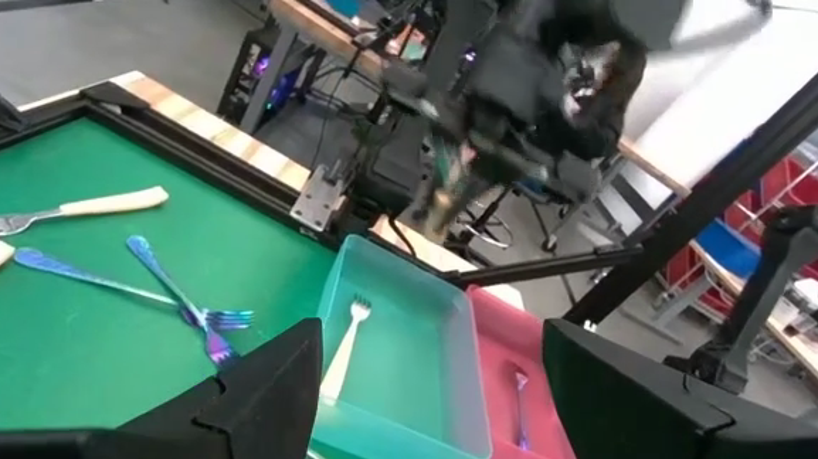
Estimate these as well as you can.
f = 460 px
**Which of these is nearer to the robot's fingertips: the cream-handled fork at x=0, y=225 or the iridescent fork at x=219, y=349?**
The iridescent fork — that one's closer.

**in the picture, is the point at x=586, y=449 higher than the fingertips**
No.

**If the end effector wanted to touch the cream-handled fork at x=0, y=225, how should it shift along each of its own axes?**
It's 34.6 cm left, 5.0 cm down and 27.8 cm forward in the gripper's frame.

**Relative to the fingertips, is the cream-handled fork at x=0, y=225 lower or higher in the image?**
The cream-handled fork at x=0, y=225 is higher in the image.

